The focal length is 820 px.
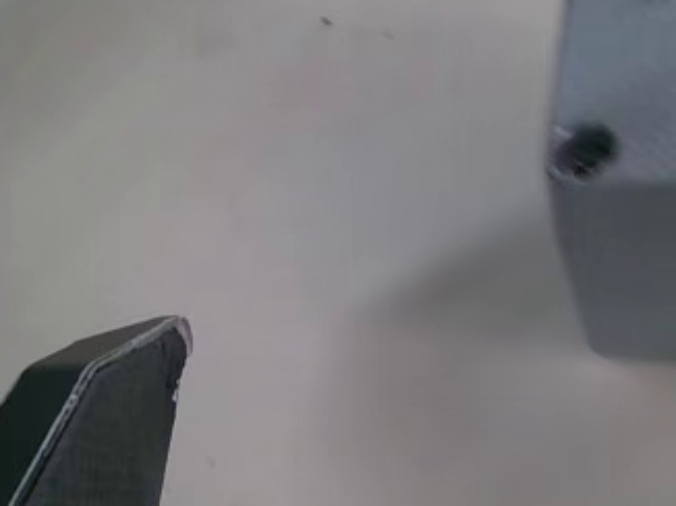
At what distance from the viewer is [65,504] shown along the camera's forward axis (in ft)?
0.223

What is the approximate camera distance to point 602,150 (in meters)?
0.092

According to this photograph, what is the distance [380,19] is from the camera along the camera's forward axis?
0.652ft

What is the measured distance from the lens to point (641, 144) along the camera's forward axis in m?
0.091

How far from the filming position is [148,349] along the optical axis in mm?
90

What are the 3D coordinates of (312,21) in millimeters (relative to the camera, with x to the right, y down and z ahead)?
(-6, -57, 207)

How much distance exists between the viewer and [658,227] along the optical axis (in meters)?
0.098

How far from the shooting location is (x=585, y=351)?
0.454ft

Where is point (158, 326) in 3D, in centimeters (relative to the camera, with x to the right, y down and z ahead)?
(-2.0, 0.8, 9.6)

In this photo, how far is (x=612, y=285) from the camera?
0.113 meters

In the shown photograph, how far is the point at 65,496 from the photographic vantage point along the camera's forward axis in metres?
0.068
